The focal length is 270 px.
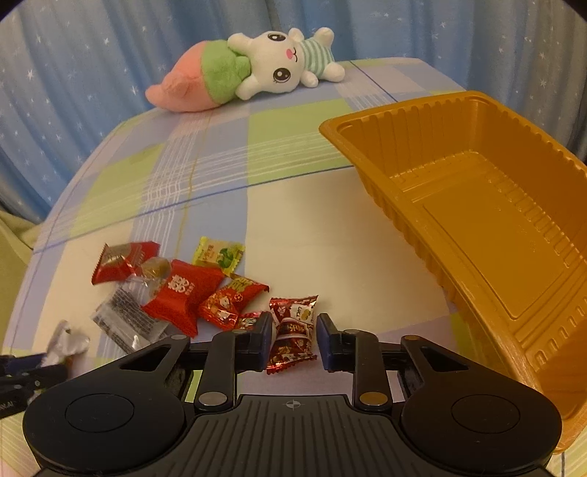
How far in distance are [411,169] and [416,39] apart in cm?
58.6

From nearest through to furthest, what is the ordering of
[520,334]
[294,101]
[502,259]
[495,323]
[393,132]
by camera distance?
[495,323] → [520,334] → [502,259] → [393,132] → [294,101]

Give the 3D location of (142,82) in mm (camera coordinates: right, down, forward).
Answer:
(-397, -455, 546)

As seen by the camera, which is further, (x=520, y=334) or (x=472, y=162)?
(x=472, y=162)

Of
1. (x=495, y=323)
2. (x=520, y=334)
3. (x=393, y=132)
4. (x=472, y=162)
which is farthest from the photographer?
(x=472, y=162)

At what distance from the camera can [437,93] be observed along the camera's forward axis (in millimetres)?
343

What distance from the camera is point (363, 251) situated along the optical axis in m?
0.20

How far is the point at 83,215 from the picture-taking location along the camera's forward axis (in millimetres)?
333

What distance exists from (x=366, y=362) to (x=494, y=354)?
0.10 metres

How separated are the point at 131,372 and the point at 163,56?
0.75 meters

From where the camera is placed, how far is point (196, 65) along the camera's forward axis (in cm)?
34.6

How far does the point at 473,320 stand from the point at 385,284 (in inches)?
2.77

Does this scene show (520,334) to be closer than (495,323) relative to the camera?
No

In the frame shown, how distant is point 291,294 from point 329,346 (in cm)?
10.3

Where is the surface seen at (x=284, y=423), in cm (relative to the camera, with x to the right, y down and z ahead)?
(-0.1, 3.5, 4.9)

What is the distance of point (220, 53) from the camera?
1.154ft

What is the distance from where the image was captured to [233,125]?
1.224 feet

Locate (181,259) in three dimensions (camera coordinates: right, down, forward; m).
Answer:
(-0.101, 0.006, 0.238)

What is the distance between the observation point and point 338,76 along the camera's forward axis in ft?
1.31

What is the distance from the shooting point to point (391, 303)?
0.18 meters

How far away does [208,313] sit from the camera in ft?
0.60

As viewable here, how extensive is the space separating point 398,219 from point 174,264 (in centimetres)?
17.7

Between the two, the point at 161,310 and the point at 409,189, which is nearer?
the point at 161,310
